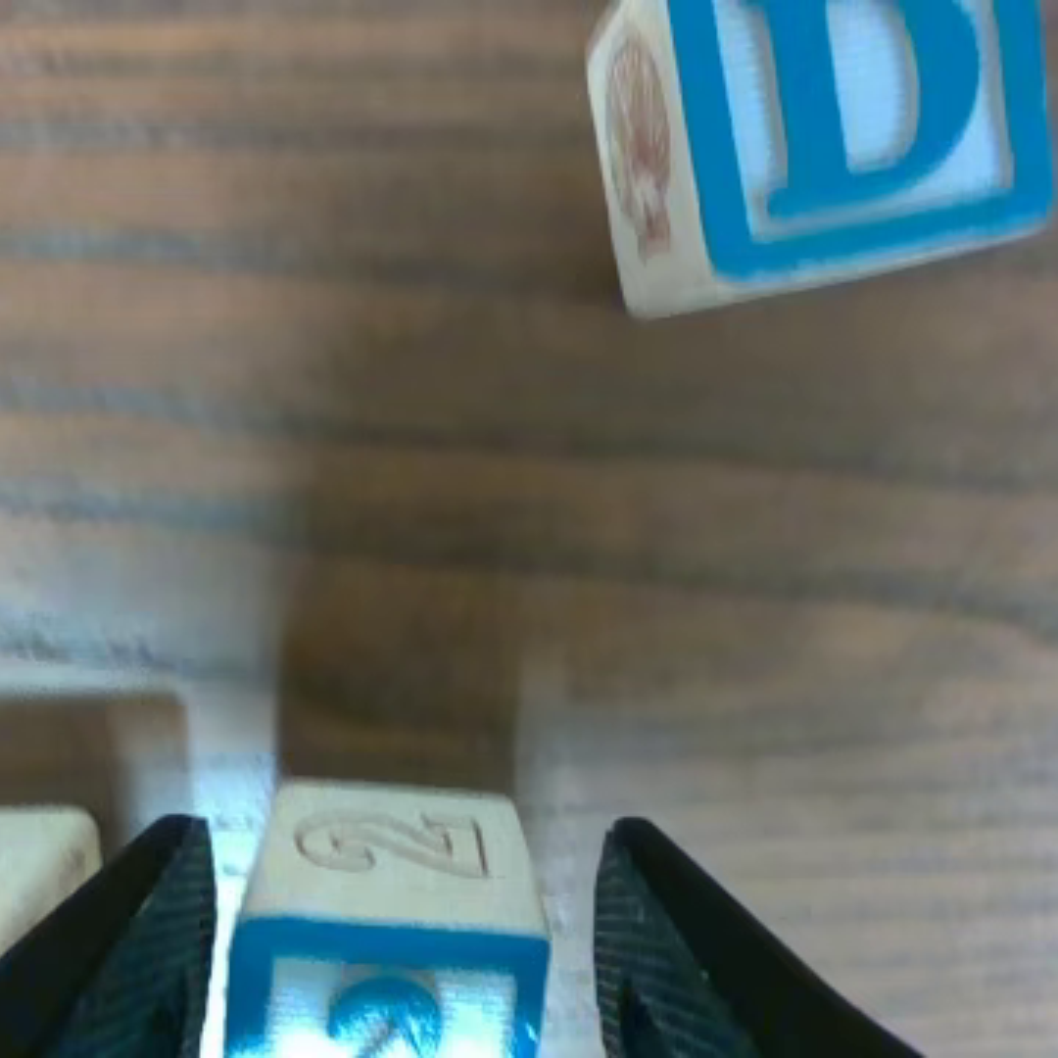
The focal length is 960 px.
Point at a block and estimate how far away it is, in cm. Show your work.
Location: (392, 941)
Edge pixels: (239, 919), (542, 919)
Size in pixels = 542 - 239 = 303 px
True size ~ 2.8 cm
Depth = focal length * true size / size in pixels = 960 * 2.8 / 303 = 8.9 cm
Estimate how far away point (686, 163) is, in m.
0.078
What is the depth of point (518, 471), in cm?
11.1
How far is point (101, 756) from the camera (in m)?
0.116
